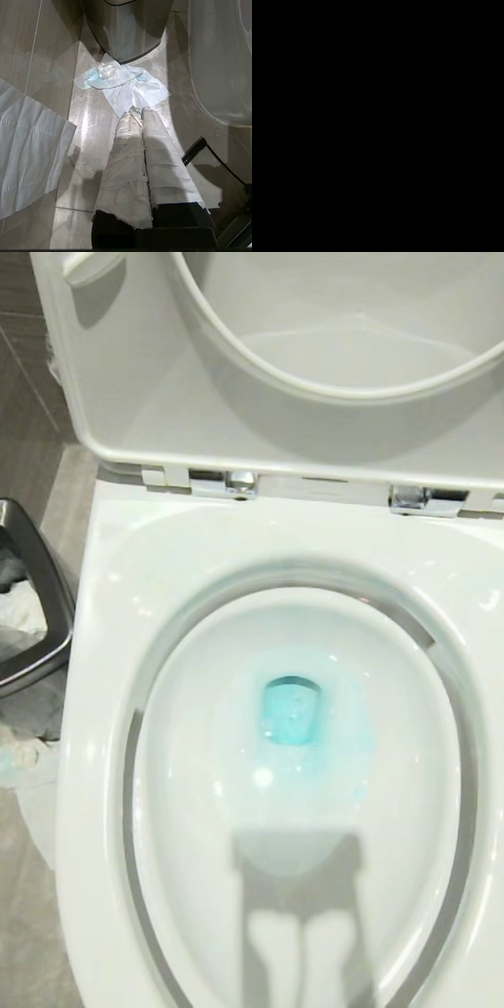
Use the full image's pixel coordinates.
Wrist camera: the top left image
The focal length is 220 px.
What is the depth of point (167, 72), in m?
0.673
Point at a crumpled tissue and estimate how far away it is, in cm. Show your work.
Pixel: (120, 84)
Endpoints: (95, 67), (151, 107)
Apparent size = √((151 - 95)² + (107 - 67)²) = 69 px
Actual size ≈ 20.8 cm
Distance = focal length × actual size / apparent size = 220 × 20.8 / 69 = 66.3 cm
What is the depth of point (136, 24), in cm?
47.8
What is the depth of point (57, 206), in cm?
64.3
